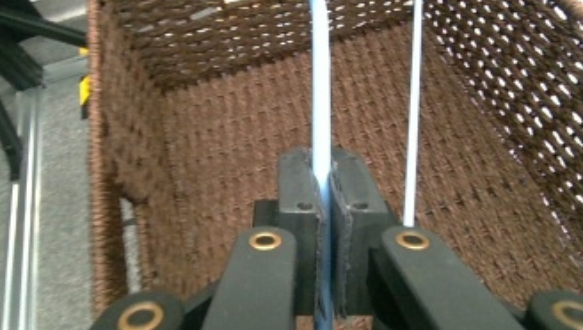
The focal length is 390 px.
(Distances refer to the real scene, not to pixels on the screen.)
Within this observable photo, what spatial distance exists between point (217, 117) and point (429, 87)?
0.597ft

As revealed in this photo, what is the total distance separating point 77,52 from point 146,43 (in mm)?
1209

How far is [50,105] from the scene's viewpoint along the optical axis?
1.20 m

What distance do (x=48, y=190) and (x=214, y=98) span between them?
37.37 inches

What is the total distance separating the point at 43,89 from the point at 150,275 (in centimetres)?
130.0

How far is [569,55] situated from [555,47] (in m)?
0.01

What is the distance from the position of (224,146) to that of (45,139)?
42.33 inches

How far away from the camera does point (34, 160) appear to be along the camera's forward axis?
3.634ft

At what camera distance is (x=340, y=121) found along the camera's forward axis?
322mm

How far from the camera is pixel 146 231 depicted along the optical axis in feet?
0.75

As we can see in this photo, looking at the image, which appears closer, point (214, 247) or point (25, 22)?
point (214, 247)

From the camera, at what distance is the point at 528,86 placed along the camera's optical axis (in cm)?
25.6

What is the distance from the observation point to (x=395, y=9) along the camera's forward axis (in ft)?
1.17

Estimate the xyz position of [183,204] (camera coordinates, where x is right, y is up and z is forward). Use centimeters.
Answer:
(-8.5, -3.1, 30.2)

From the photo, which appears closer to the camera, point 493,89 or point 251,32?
point 493,89

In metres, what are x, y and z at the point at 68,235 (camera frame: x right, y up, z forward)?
(-0.589, -0.185, 0.994)

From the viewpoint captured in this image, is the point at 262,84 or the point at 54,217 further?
the point at 54,217

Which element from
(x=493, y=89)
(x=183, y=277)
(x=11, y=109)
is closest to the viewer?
(x=183, y=277)

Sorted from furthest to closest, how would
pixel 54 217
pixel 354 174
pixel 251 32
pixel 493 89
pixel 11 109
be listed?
pixel 11 109 > pixel 54 217 > pixel 251 32 > pixel 493 89 > pixel 354 174

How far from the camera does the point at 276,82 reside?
0.35 meters

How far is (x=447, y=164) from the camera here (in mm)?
295

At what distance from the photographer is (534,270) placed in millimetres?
255

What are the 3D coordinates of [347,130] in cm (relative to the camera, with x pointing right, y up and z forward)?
(4.5, 2.8, 31.7)
